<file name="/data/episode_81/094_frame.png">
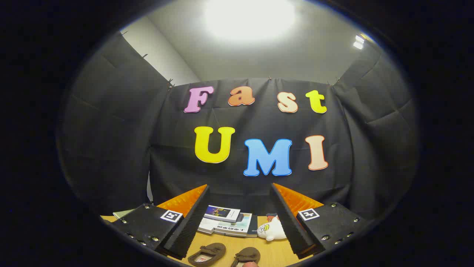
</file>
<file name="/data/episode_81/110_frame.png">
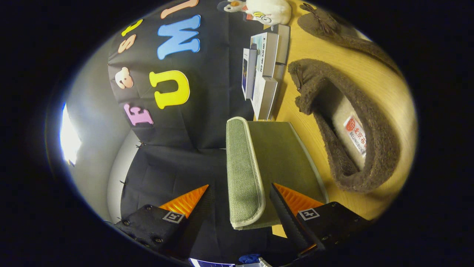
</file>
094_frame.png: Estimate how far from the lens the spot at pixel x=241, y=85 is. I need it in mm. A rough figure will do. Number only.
1126

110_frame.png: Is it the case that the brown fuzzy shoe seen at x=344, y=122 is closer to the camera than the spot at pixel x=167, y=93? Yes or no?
yes

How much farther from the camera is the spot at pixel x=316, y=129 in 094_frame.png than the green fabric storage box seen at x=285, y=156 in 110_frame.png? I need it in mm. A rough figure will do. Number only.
635

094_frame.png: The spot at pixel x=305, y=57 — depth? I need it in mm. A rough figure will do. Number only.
1692

